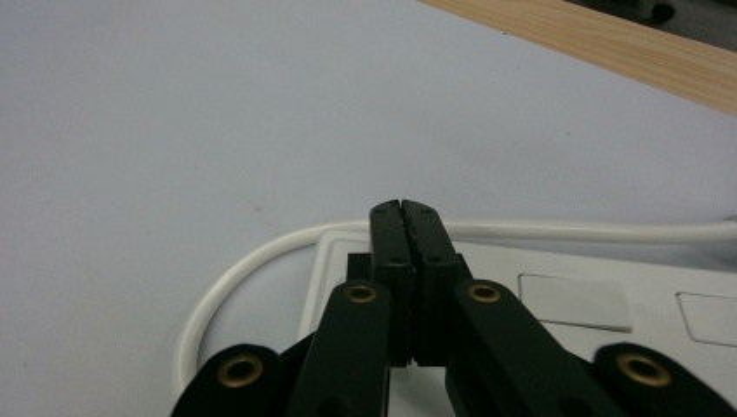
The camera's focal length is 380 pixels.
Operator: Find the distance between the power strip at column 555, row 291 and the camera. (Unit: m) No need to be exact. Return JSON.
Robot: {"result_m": 0.11}
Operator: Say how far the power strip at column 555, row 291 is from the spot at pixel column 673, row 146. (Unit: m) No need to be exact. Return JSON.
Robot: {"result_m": 0.12}
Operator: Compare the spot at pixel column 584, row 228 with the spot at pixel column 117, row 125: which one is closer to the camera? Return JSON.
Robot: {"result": "spot at pixel column 584, row 228"}
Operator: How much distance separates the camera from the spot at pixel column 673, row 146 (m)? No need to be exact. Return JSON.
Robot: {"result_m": 0.17}
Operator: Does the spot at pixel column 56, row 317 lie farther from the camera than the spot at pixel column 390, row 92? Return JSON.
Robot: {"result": false}
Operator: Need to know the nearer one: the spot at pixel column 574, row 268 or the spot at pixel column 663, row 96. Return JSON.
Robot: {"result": "spot at pixel column 574, row 268"}
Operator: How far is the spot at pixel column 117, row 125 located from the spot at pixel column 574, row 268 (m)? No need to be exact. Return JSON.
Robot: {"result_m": 0.21}
